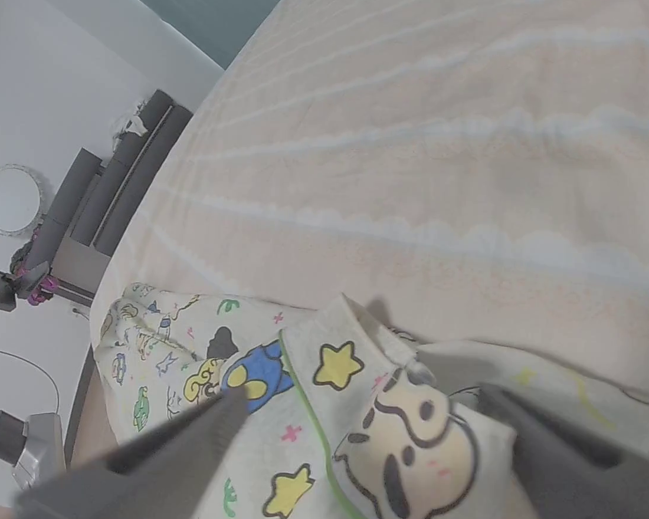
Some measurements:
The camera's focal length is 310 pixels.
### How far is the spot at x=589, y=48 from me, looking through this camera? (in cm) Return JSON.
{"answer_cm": 12.0}

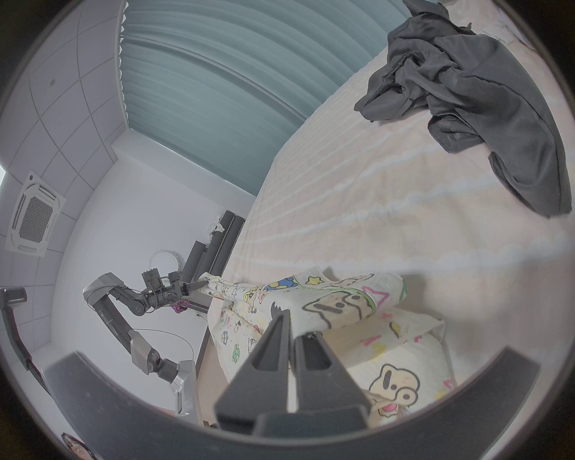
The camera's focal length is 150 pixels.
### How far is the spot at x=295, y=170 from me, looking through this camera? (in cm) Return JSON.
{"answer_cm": 60.6}

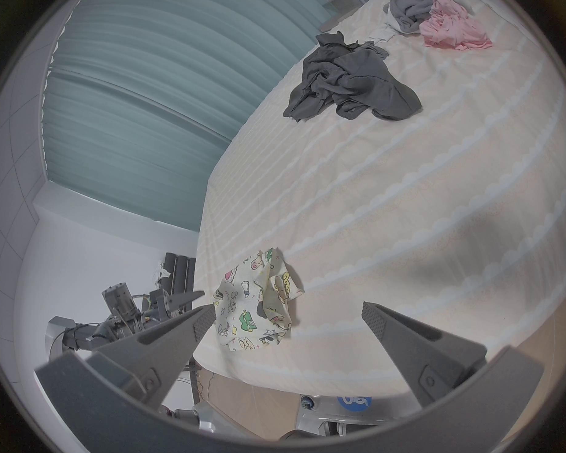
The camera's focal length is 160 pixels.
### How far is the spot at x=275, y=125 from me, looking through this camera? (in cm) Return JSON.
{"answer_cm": 61.1}

